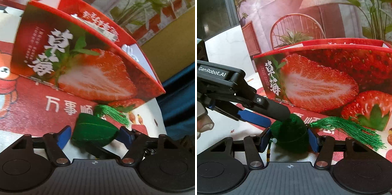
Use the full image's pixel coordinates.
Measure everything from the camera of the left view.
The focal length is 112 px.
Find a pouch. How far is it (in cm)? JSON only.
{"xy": [94, 132], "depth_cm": 16.4}
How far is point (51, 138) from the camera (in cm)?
9.0
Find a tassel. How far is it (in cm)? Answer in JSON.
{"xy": [112, 114], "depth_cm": 25.8}
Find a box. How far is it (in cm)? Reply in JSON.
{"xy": [82, 67], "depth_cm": 16.1}
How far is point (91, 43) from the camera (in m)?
0.13
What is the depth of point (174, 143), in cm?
7.3
